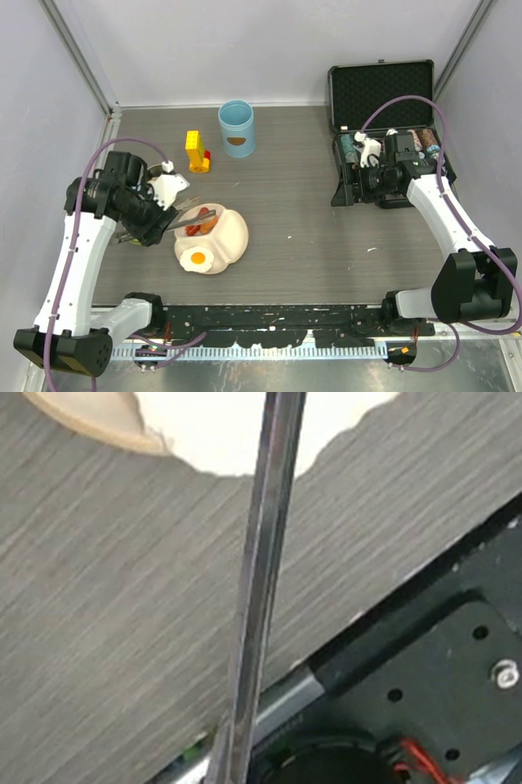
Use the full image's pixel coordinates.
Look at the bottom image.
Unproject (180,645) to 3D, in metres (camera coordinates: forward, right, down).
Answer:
(0.353, -0.033, 0.023)

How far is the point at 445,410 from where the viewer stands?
1.085 feet

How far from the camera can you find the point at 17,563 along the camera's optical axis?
1.078 ft

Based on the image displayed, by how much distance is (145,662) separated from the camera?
35.4 centimetres

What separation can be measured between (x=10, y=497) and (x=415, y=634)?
0.168 metres

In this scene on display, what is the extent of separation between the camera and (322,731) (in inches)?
14.49

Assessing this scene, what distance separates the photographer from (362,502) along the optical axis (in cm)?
34.0

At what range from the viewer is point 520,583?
361 millimetres

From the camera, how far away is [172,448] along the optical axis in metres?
0.280

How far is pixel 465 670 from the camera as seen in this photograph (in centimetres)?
36.9

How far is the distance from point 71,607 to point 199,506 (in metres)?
0.064

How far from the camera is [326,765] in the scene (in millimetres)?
350

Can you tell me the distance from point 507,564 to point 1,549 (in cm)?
19.4

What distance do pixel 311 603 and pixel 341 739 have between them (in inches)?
2.35

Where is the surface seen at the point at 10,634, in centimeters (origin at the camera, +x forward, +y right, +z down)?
(34.1, -10.1, 1.9)

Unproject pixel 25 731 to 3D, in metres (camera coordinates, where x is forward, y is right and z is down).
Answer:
(0.359, -0.102, 0.061)
